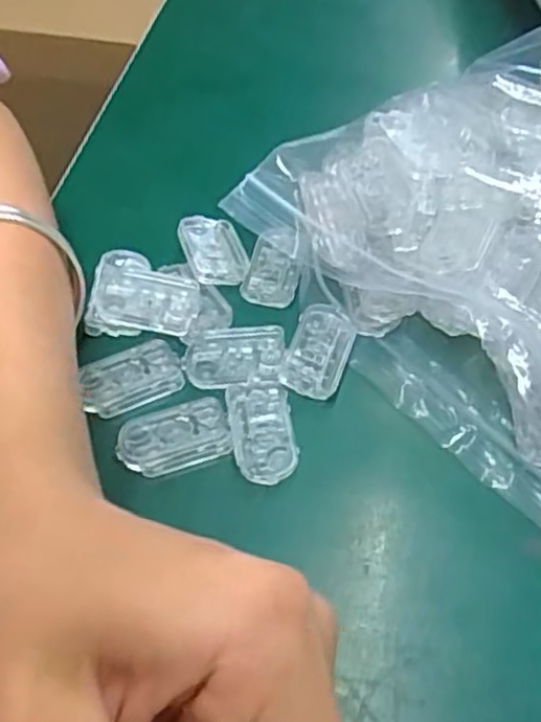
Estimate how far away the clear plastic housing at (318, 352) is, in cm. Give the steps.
Opposite edges: (333, 306), (301, 395)
Actual size ≈ 3.5 cm
Size in pixels = √((333 - 301)² + (395 - 306)²) = 95 px
Focal length ≈ 750 px
Depth = focal length · actual size / size in pixels = 750 · 3.5 / 95 = 27.6 cm
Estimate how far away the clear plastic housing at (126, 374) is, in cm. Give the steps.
Opposite edges: (81, 398), (181, 361)
Actual size ≈ 3.8 cm
Size in pixels = √((181 - 81)² + (398 - 361)²) = 107 px
Depth = focal length · actual size / size in pixels = 750 · 3.8 / 107 = 26.6 cm
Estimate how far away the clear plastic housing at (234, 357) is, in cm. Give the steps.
Opposite edges: (183, 362), (283, 352)
Actual size ≈ 3.7 cm
Size in pixels = √((283 - 183)² + (362 - 352)²) = 100 px
Depth = focal length · actual size / size in pixels = 750 · 3.7 / 100 = 27.8 cm
